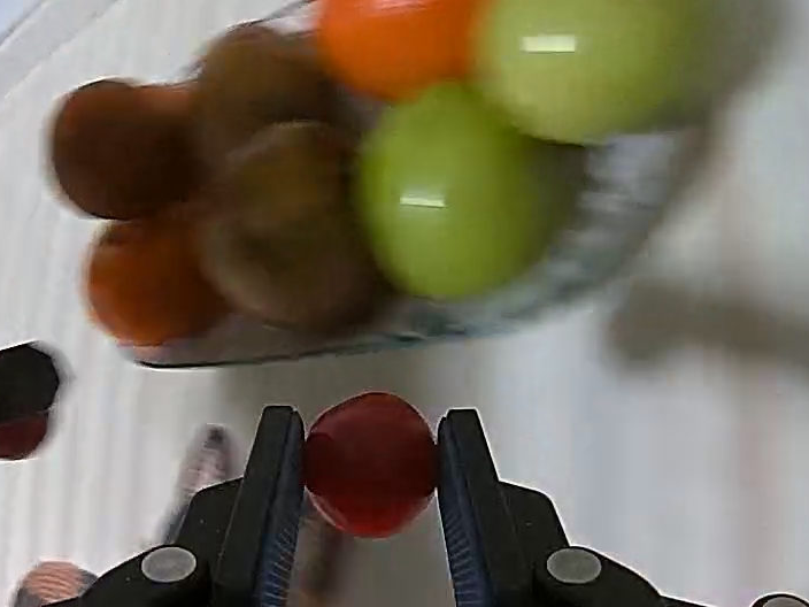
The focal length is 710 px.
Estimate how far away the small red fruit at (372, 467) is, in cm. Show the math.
Physical span ~ 2.5 cm
Edges: (340, 403), (402, 526)
Span in the image = sqrt((402 - 340)**2 + (526 - 403)**2) = 138 px
Distance = focal length * physical span / span in the image = 710 * 2.5 / 138 = 12.9 cm
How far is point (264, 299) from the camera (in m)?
0.213
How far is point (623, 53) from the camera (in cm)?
14.6
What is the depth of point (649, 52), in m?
0.145
